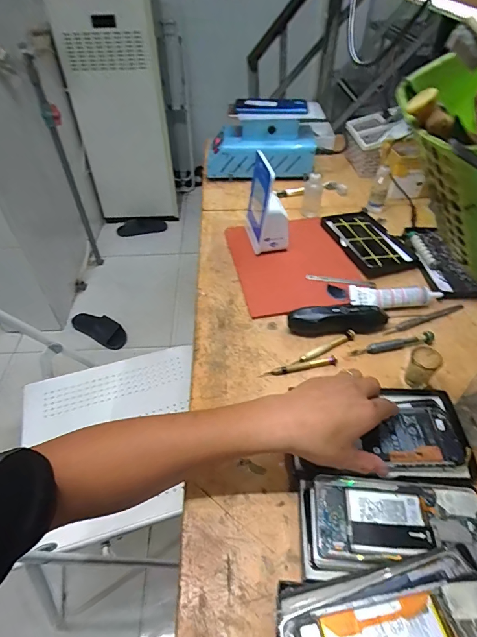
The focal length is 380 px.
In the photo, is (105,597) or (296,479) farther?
(105,597)

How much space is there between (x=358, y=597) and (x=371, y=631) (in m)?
0.02

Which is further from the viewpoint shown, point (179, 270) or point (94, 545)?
point (179, 270)

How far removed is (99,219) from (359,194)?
4.767 feet

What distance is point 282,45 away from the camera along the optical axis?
1242 mm

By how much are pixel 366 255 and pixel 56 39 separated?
111.7cm

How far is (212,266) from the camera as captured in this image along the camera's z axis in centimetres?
67.0

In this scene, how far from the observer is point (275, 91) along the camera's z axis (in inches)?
54.10

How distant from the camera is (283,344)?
21.56 inches

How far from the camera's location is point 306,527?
380 millimetres

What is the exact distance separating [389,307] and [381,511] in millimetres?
306

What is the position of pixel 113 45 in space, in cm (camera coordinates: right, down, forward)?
(-39.8, -86.7, 121.9)

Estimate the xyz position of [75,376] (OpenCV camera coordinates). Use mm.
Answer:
(-357, 127, 840)

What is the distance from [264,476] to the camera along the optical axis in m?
0.42

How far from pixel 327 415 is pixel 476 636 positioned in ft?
0.63

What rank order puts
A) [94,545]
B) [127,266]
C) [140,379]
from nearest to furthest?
[94,545]
[140,379]
[127,266]

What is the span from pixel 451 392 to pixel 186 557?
0.38 metres

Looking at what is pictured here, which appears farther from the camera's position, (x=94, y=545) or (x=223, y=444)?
(x=94, y=545)

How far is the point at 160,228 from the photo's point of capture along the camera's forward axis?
6.307 ft

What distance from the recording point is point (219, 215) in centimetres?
78.5

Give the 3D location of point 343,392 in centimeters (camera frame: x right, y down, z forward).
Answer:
(10.5, 7.4, 38.5)

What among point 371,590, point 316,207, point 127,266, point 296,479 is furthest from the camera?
point 127,266

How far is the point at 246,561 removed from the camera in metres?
0.36
